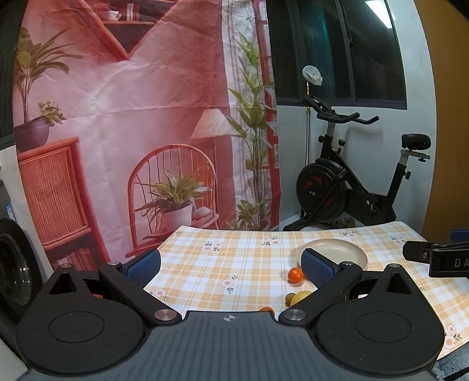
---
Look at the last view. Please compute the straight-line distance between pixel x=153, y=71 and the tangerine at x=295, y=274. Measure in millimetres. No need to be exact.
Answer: Around 779 millimetres
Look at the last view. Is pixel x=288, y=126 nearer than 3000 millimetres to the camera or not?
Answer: Yes
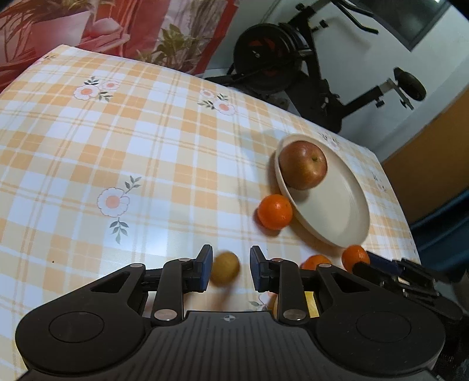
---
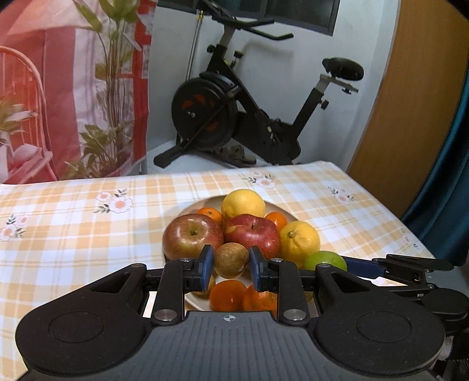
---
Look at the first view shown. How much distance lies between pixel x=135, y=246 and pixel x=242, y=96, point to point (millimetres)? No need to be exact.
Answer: Around 821 millimetres
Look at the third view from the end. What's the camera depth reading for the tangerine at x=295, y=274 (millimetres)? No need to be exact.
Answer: Around 478 millimetres
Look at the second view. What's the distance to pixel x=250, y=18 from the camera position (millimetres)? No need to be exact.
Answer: Around 1091 millimetres
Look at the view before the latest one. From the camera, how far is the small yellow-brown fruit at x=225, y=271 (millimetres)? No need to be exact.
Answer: Around 197 millimetres
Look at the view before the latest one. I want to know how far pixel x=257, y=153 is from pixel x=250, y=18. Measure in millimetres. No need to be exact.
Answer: Around 1388 millimetres
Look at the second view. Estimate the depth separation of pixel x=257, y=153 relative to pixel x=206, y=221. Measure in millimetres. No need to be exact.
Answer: Around 87 millimetres
